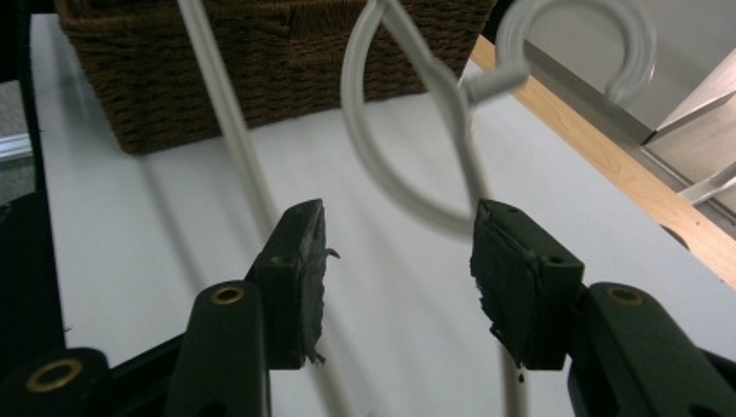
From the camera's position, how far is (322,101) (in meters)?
0.39

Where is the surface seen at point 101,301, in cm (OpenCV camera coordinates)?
(-18.1, 6.3, 25.4)

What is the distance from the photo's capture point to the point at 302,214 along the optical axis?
3.71 inches

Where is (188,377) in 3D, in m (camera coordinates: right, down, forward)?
(-0.025, 0.024, 0.052)

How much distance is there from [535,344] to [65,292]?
30.0cm

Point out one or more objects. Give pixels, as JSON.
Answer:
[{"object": "thin bar", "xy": [226, 131]}]

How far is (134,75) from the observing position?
27.5 cm

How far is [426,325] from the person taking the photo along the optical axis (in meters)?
0.28

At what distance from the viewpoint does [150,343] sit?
24.4 cm

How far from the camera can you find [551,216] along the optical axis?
0.37 meters

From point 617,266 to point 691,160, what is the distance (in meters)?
1.76

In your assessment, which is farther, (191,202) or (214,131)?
(214,131)

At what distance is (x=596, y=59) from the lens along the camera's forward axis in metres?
1.70

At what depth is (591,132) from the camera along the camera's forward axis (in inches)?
19.70

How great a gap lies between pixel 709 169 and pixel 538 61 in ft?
2.88

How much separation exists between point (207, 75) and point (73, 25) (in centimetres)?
8.3

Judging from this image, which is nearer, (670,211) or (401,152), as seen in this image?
(401,152)

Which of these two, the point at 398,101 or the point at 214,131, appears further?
the point at 398,101
